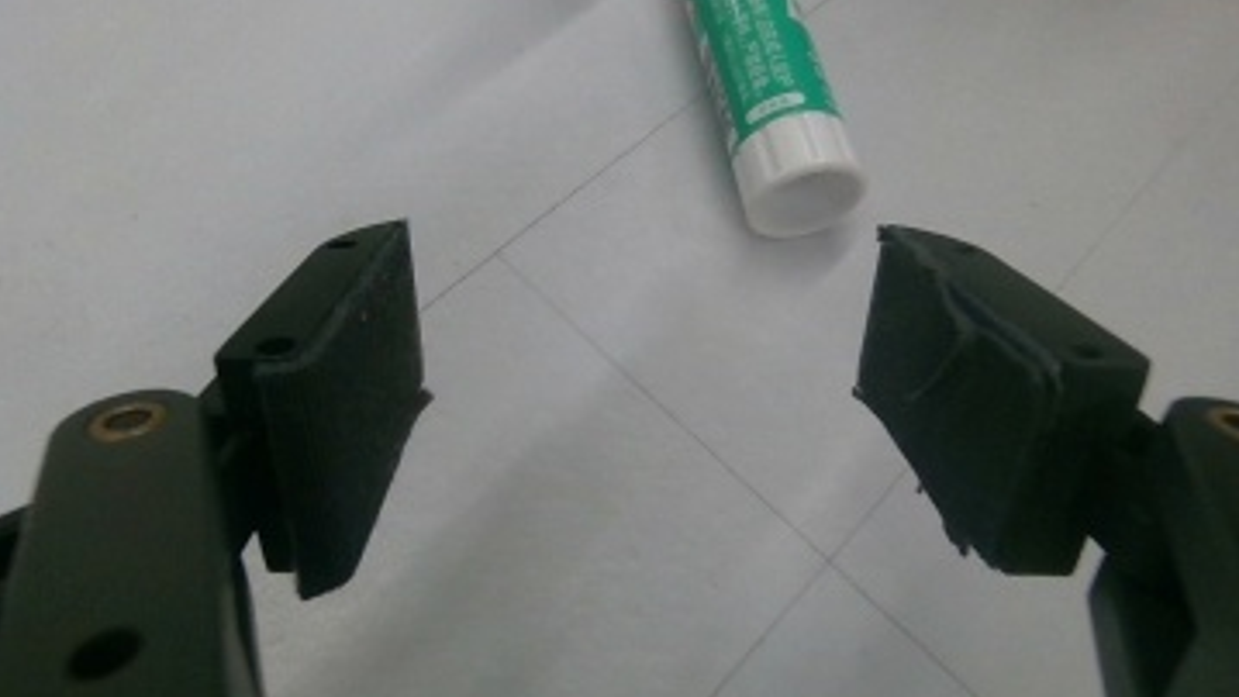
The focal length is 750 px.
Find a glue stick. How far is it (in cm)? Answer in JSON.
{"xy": [798, 174], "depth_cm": 14.8}
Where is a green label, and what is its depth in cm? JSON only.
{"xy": [757, 56], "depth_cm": 16.1}
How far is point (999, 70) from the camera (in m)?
0.192
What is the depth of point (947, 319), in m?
0.089
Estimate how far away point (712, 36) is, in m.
0.171
